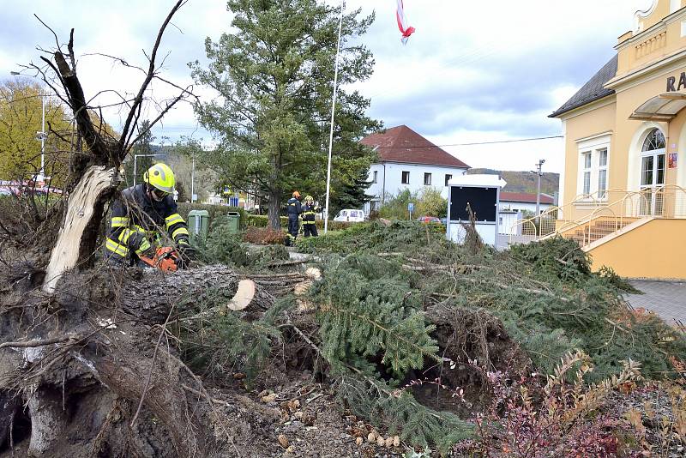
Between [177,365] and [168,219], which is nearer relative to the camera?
[177,365]

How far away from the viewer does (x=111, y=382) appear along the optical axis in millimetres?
2701

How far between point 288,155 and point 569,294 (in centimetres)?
1742

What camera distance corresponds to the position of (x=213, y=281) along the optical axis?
351cm

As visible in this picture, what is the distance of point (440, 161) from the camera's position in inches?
2026

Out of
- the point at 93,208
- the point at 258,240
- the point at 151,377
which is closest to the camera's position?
the point at 151,377

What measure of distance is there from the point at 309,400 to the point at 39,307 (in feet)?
5.57

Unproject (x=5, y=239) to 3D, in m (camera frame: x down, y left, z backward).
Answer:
(0.07, 2.36, -3.41)

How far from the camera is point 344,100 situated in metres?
21.9

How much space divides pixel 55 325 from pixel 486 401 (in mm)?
2700

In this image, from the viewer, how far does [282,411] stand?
3043 millimetres

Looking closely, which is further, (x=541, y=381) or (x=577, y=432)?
(x=541, y=381)

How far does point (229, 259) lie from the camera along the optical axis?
5.12 m

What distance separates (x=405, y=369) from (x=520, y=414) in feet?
2.90

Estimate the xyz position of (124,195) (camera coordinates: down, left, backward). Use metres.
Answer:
(-0.21, 1.34, -3.00)

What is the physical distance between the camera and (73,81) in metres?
2.69

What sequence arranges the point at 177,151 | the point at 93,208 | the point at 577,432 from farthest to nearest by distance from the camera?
the point at 177,151
the point at 93,208
the point at 577,432

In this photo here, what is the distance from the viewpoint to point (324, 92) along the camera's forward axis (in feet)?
67.6

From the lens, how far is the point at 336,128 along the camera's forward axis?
22.0 meters

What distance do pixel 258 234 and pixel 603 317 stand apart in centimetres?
1295

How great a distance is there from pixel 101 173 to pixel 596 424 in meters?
3.00

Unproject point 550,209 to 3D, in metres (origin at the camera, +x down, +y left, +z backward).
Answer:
(-0.61, -6.55, -15.45)

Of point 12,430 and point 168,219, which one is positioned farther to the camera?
point 168,219
